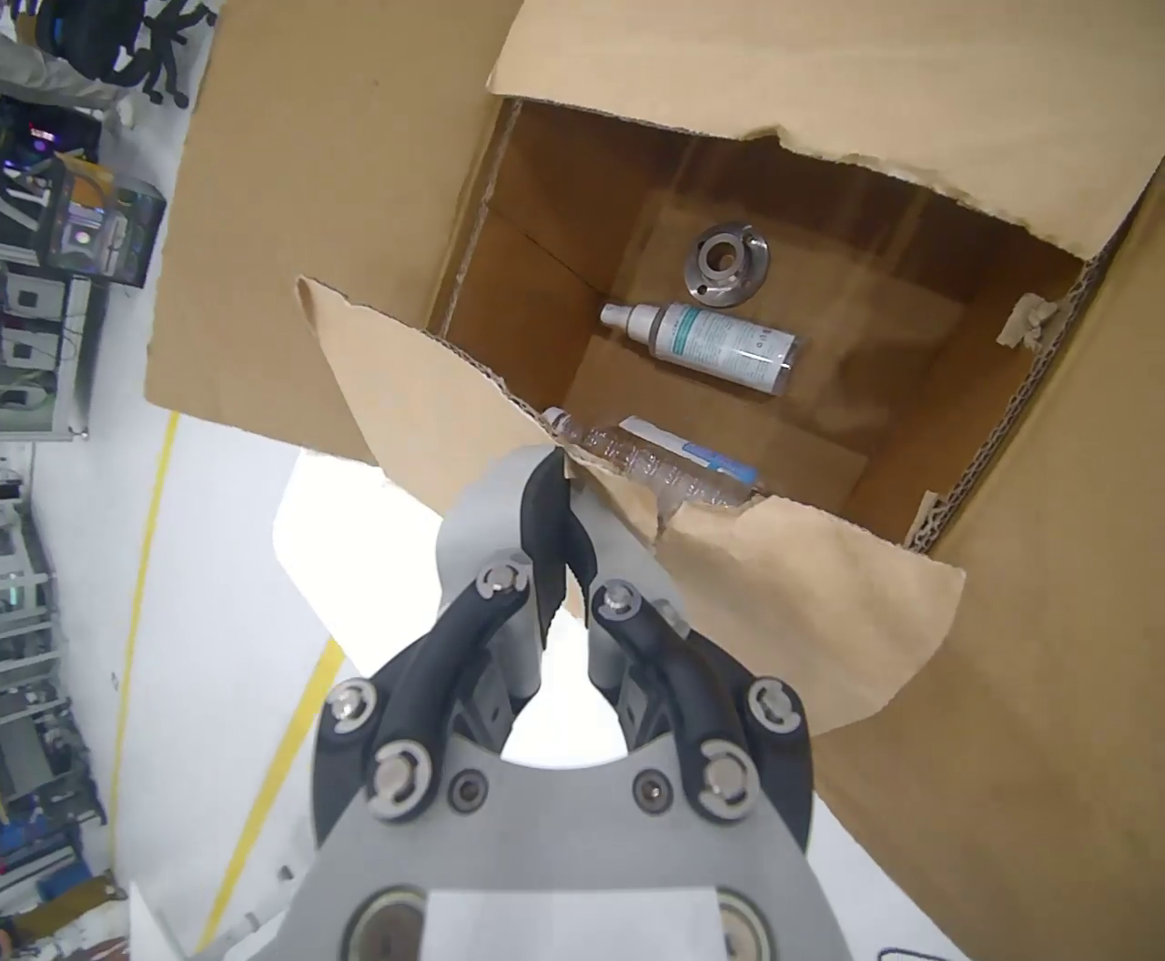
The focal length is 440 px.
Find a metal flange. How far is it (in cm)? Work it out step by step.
Location: (726, 262)
Edges: (709, 230), (744, 301)
Span in pixels = √((744 − 709)² + (301 − 230)²) = 79 px
True span ≈ 5.4 cm
Depth = focal length × true span / span in pixels = 440 × 5.4 / 79 = 30.1 cm
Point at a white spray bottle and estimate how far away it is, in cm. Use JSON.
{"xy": [705, 338], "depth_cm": 28.0}
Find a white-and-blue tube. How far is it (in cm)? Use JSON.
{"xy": [694, 450], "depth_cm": 27.7}
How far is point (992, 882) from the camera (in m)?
0.11
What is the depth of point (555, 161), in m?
0.23
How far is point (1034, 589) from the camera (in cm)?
11.3
